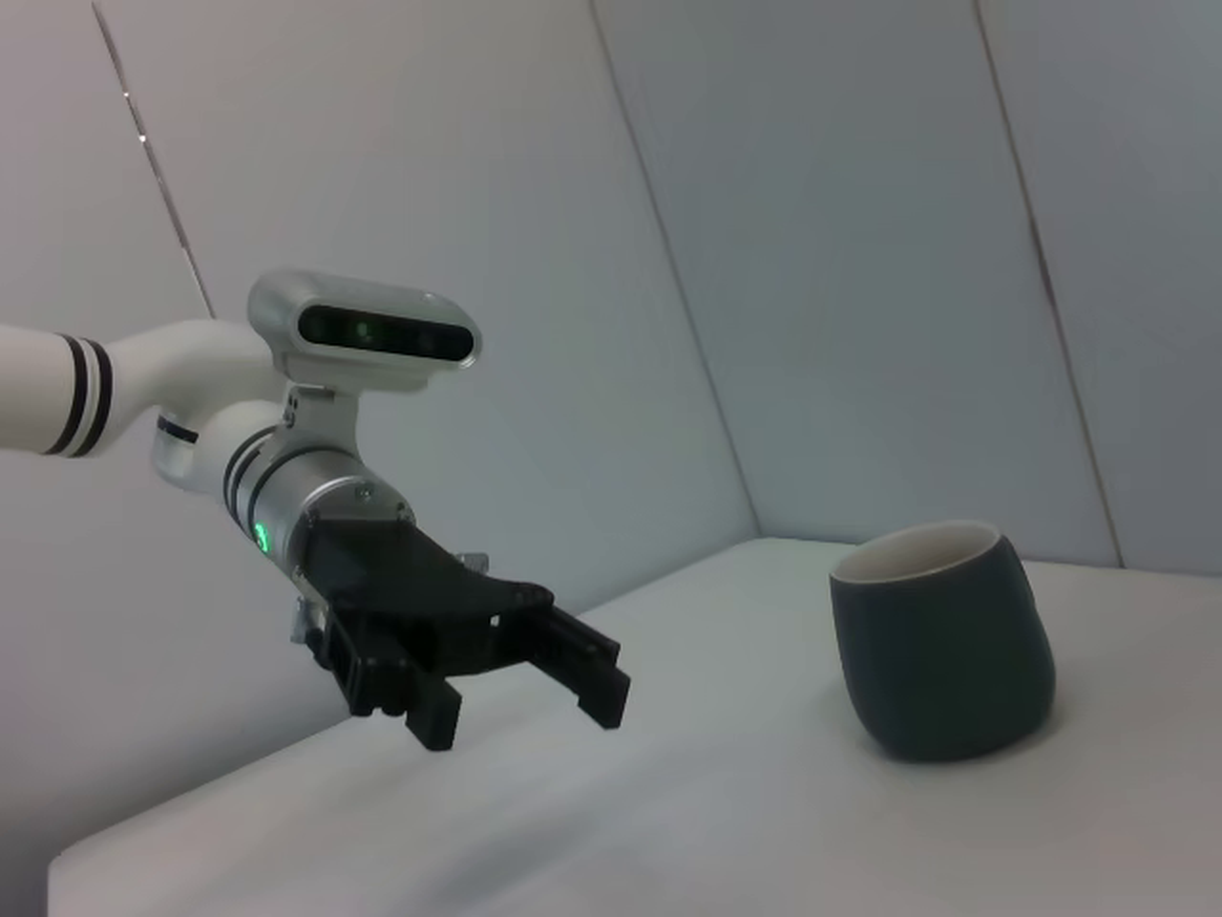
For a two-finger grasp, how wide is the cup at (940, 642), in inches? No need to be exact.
4 inches.
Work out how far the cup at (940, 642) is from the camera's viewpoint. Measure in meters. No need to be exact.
0.50 meters.
